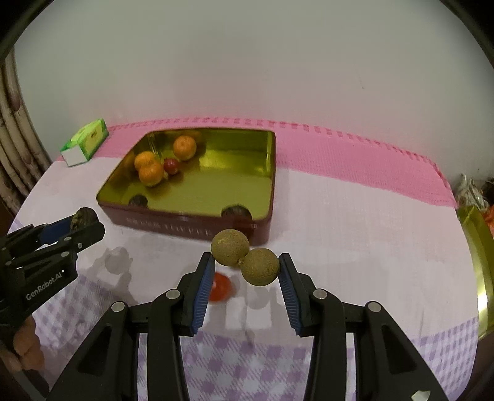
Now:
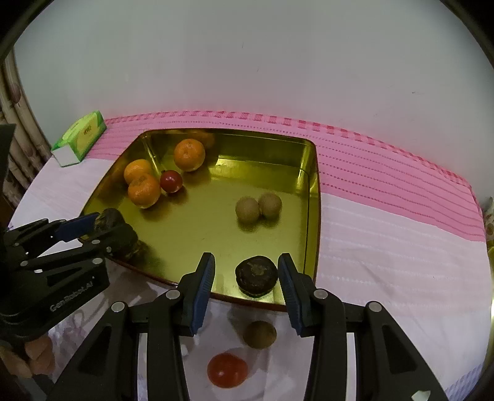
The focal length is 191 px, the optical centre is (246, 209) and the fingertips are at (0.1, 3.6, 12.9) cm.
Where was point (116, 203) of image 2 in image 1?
[124, 188]
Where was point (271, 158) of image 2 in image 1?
[245, 147]
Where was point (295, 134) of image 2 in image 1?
[265, 131]
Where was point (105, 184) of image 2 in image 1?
[116, 172]
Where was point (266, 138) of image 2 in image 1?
[240, 132]
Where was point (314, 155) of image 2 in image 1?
[274, 141]
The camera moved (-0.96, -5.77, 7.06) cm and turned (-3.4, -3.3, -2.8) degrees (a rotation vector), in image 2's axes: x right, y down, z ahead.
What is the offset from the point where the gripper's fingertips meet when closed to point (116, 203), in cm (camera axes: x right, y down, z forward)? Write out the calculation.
In image 1: (124, 188)
Lens distortion: too large to triangulate
Estimated depth ≈ 21.0 cm
Right of the camera ≈ -17.2 cm
Down from the camera ≈ -0.8 cm
Offset = (right, down, depth) - fingertips = (-17.2, -0.8, 21.0) - (0.1, 3.6, 12.9) = (-17.3, -4.4, 8.1) cm
Would the fingertips close on that exact spot? no
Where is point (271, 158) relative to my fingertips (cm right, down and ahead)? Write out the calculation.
In image 1: (245, 147)
Lens distortion: small
With the camera's turn undone = (245, 147) rotated by (3.4, 3.3, 2.8) degrees = (259, 134)
Parallax in y = 134 - 158 = -24 px
Pixels from centre = 134 - 209 = -75 px
Depth = (focal length · move down - pixels from centre · move ahead) / parallax = (191 · (-5.77) - (-75) · 7.06) / (-24) = (-1102.07 - (-529.5)) / (-24) = -572.57 / (-24) = 23.9 cm
Right of the camera ≈ 3.2 cm
Down from the camera ≈ -6.5 cm
Offset = (right, down, depth) - fingertips = (3.2, -6.5, 23.9) - (0.1, 3.6, 12.9) = (3.1, -10.1, 11.0) cm
Would the fingertips close on that exact spot? no
